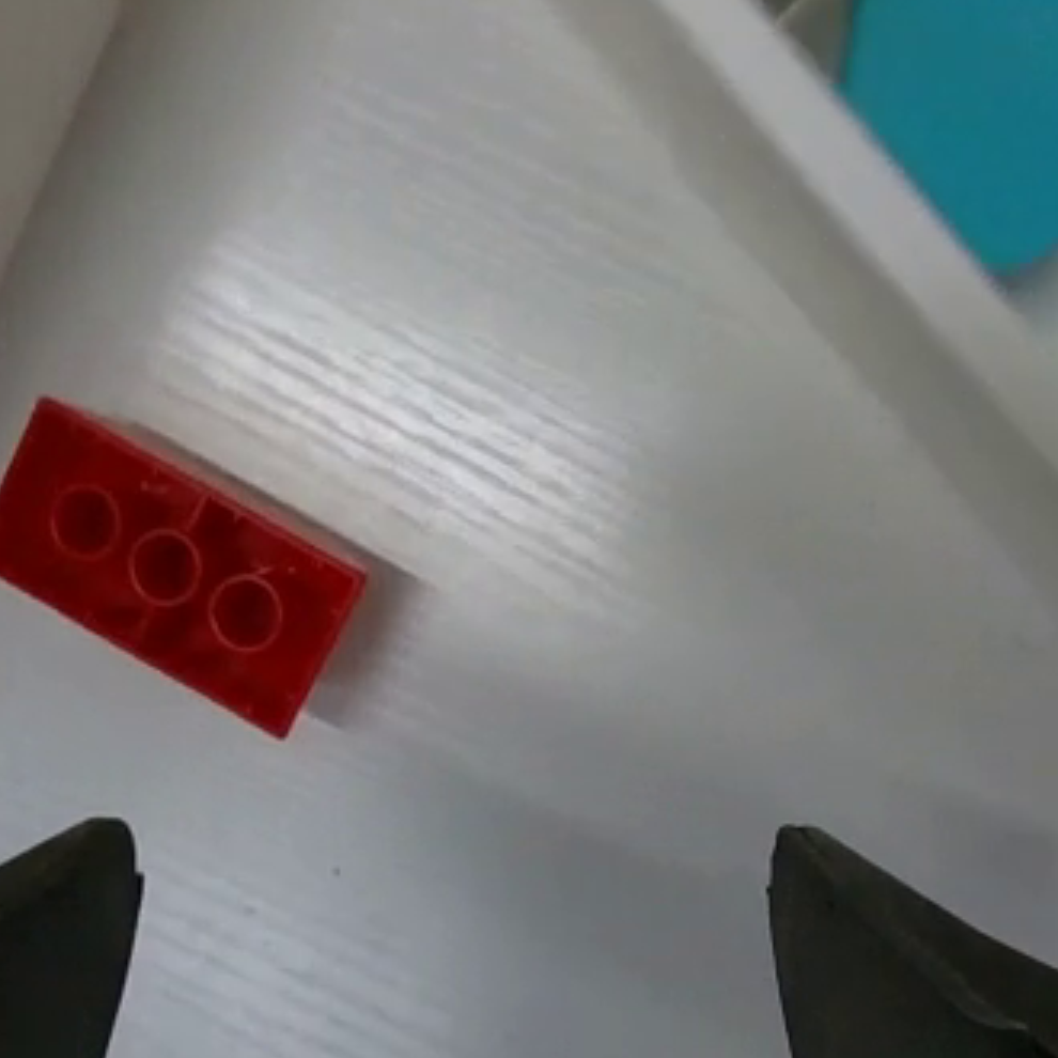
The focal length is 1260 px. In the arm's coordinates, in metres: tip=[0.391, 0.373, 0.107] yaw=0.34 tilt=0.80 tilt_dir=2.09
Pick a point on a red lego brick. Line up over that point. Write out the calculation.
Red lego brick: at (129, 546)
Spot straight below the gripper: (549, 758)
Error right in the image ≈ -0.069 m
Error up in the image ≈ 0.038 m
Image right, in the arm's axes = (cos(yaw), sin(yaw)) = (cos(0.34), sin(0.34)) = (0.943, 0.333)
Image up, in the arm's axes = (-sin(yaw), cos(yaw)) = (-0.333, 0.943)
Move = error right · image right + error up · image up = -0.069 · (0.943, 0.333) + 0.038 · (-0.333, 0.943) = (-0.078, 0.013) m
Goal = tip + move = (0.391, 0.373) + (-0.078, 0.013) = (0.313, 0.386) m
Distance to move = √((-0.078)² + 0.013²) = 0.079 m
Lined up already (within 0.02 m)? 0.079 ≥ 0.02, so no
